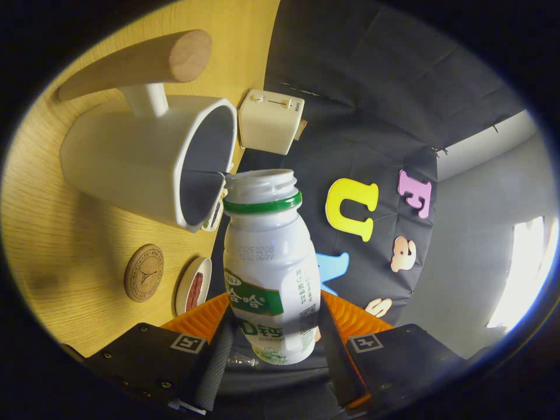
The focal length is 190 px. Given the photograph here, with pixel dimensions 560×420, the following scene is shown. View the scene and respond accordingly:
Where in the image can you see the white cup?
(136,157)

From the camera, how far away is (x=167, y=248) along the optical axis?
0.310 m

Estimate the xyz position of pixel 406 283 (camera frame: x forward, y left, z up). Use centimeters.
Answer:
(100.9, -87.5, -57.0)

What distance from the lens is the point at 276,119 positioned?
19.98 inches

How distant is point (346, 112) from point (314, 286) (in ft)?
4.579

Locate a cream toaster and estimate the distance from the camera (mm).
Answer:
[271, 121], 515 mm

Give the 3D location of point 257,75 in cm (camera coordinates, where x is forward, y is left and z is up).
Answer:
(58.5, 9.0, 62.8)

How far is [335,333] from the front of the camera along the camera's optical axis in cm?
7.9

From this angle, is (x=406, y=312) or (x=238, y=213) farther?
(x=406, y=312)

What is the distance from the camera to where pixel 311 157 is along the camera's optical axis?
1027 mm

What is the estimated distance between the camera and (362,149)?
3.628 feet

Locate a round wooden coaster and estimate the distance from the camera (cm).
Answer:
(143, 272), 21.0 cm

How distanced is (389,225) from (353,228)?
279 millimetres

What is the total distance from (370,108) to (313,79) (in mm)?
472

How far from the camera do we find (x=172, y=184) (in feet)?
0.221

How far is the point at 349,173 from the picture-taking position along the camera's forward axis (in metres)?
1.055

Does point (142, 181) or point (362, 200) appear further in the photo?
point (362, 200)

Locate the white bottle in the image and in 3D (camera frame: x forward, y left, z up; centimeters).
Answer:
(271,275), at (8.5, 0.4, -3.5)

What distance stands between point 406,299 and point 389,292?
0.230 m

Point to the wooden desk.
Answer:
[59,233]

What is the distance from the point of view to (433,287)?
110.1cm

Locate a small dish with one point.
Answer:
(193, 286)

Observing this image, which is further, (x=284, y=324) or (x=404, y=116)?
(x=404, y=116)
